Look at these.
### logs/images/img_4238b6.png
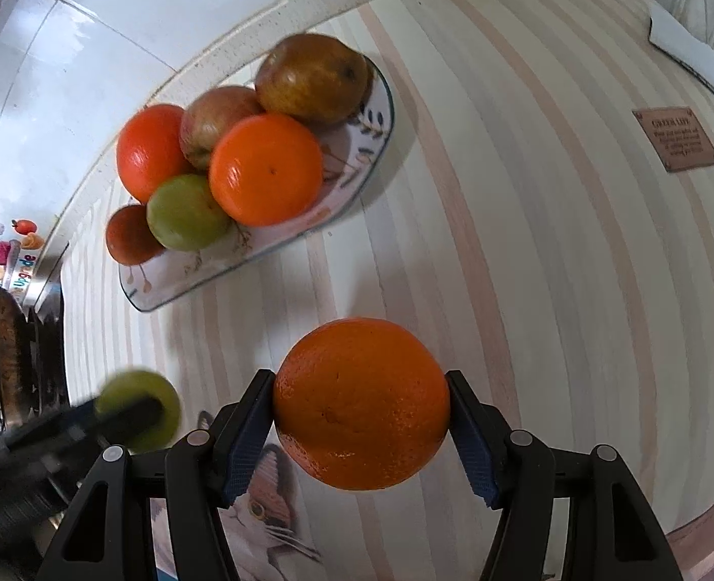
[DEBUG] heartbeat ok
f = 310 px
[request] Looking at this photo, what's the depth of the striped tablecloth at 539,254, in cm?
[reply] approx. 14.0 cm
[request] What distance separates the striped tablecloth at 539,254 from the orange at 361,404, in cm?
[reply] approx. 11.8 cm
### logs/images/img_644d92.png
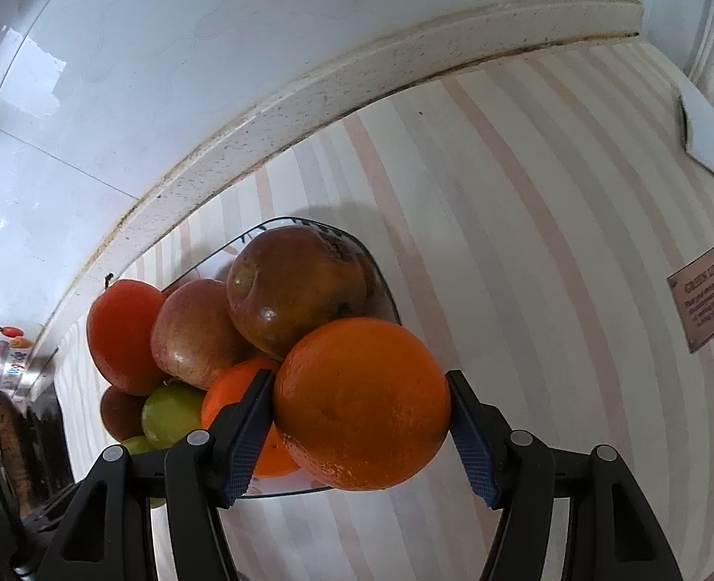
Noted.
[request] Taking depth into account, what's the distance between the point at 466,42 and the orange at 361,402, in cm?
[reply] approx. 25.4 cm
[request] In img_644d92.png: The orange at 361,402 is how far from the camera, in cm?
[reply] approx. 8.5 cm
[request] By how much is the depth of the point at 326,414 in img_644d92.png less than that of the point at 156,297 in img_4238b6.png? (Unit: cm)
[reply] 13.1 cm
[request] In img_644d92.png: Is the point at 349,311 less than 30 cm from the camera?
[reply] yes
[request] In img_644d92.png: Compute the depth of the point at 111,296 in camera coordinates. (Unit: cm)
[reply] approx. 16.1 cm
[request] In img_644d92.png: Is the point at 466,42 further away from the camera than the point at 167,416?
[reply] yes
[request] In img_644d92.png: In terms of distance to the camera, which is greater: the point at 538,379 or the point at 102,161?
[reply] the point at 102,161
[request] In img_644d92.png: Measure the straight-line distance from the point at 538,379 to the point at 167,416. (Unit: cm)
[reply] approx. 20.7 cm
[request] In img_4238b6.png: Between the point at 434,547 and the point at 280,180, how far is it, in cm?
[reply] approx. 22.1 cm
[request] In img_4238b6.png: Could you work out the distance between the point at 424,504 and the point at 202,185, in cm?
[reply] approx. 23.0 cm
